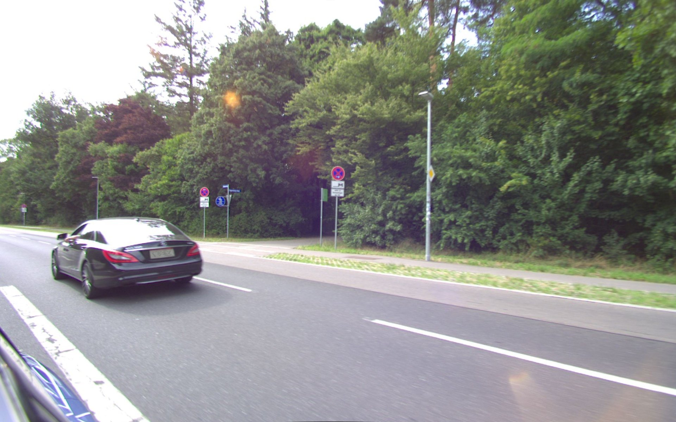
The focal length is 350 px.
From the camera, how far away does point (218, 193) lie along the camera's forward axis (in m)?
27.1

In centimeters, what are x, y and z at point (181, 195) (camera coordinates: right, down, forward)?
(-1285, -121, 2982)

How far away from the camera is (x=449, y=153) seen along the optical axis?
12812mm

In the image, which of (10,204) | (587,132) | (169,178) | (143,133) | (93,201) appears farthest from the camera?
(10,204)

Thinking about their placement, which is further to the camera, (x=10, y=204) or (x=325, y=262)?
(x=10, y=204)

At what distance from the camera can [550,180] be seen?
1175cm

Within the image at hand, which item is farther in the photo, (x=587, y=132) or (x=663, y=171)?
(x=587, y=132)

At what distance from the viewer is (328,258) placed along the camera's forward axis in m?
12.4

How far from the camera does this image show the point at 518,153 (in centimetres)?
1216

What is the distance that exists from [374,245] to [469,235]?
5.15m

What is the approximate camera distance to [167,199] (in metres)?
30.3

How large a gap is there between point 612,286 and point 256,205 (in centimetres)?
2411

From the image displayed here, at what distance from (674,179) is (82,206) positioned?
171ft

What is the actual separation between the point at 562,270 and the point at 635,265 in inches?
84.9

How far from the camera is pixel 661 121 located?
1036 cm

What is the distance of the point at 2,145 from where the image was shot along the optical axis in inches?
2780

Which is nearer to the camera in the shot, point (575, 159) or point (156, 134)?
point (575, 159)

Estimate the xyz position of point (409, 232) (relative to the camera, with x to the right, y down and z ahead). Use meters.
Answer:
(3.31, 0.95, 15.20)

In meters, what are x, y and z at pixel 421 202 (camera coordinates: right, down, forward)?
(3.70, -0.31, 14.70)

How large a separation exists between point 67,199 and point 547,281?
154ft

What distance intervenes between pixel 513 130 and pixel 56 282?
17260 millimetres

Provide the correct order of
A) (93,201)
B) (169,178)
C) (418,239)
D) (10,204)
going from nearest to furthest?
(418,239)
(169,178)
(93,201)
(10,204)

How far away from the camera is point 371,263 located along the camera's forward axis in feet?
36.3
